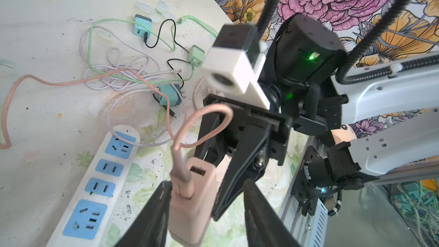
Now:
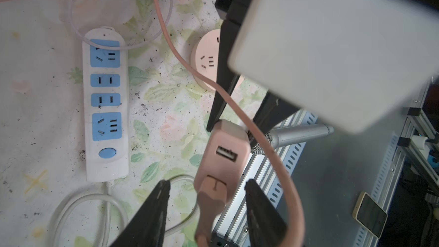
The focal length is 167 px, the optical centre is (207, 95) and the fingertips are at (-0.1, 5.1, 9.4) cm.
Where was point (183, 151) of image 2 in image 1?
out of view
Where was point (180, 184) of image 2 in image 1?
out of view
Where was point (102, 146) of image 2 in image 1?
[66, 246]
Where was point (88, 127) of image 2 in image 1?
[66, 215]
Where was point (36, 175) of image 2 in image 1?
out of view
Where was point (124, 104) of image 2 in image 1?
[114, 197]
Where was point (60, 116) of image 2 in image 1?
[42, 197]
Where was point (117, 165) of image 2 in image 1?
out of view
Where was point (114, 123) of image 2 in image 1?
[94, 217]
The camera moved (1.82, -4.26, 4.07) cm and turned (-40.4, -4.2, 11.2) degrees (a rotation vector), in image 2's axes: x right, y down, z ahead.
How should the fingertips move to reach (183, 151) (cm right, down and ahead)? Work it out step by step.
Match in image 1: out of view, so can't triangulate
Depth by eye ≈ 29.0 cm
Right of the camera ≈ -4.3 cm
Down from the camera ≈ 9.1 cm
Offset = (right, down, depth) - fingertips = (-4.3, 9.1, 29.0) - (-0.1, 5.1, 9.4) = (-4.2, 4.0, 19.6) cm
If I closed now, would that point be between the fingertips? no
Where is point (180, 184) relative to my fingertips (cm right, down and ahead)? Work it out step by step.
Match in image 1: out of view, so can't triangulate
Depth by eye ≈ 28.7 cm
Right of the camera ≈ -4.7 cm
Down from the camera ≈ 14.3 cm
Offset = (right, down, depth) - fingertips = (-4.7, 14.3, 28.7) - (-0.1, 5.1, 9.4) = (-4.6, 9.2, 19.3) cm
If I closed now, would that point be between the fingertips? no
